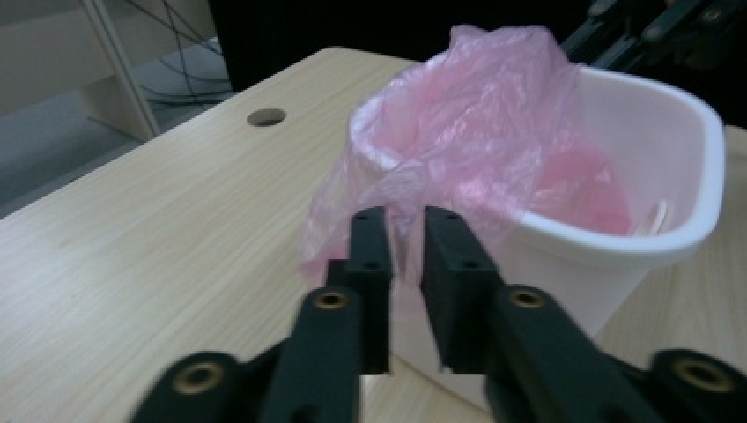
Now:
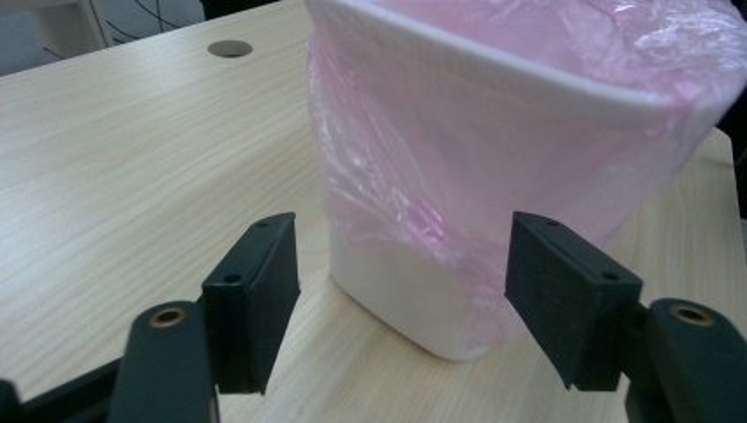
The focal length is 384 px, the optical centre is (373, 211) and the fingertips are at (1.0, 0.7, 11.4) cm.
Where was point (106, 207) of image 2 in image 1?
[191, 287]
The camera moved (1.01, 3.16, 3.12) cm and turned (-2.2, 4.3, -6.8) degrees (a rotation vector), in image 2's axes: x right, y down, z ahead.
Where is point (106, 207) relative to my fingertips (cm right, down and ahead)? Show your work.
In image 1: (191, 287)
Lens distortion: small
With the camera's turn undone = (191, 287) rotated by (2.2, -4.3, 6.8) degrees = (148, 250)
Shift in y = 250 - 207 = 43 px
Pixels from centre = 250 - 211 = 39 px
Depth = (focal length × move down - pixels from centre × move ahead) / shift = (384 × 3.16 - 39 × 3.12) / 43 = (1213.44 - 121.68) / 43 = 1091.76 / 43 = 25.4 cm
Right of the camera ≈ -17.9 cm
Down from the camera ≈ -0.3 cm
Offset = (right, down, depth) - fingertips = (-17.9, -0.3, 25.4) - (1.0, 0.7, 11.4) = (-18.9, -1.0, 14.0) cm
Between the fingers? no
